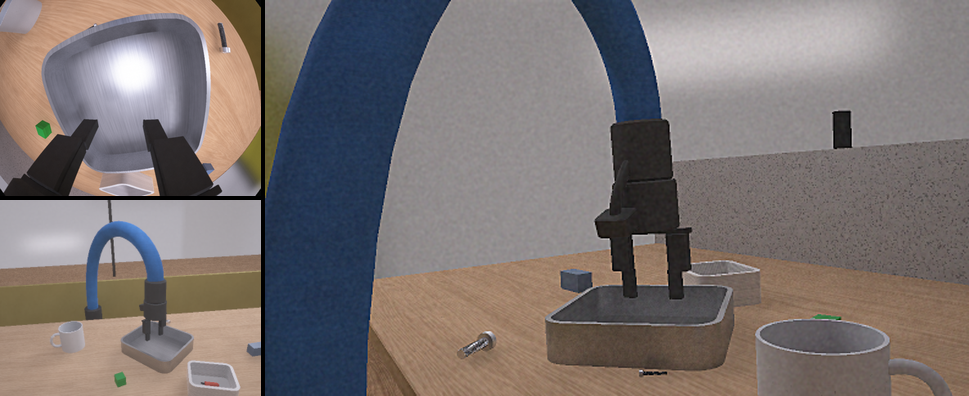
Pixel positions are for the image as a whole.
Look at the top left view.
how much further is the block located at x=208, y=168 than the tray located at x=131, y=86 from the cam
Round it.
0.05 m behind.
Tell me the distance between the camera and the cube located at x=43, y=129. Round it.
Roughly 0.15 m from the viewpoint.
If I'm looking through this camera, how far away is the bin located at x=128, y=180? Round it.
Estimated at 0.16 m.
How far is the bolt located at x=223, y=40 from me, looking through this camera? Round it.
The bolt located at x=223, y=40 sits about 0.10 m away.
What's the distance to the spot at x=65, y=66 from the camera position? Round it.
It's roughly 0.13 m from the lens.
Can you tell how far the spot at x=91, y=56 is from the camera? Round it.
I'd say 0.12 m.
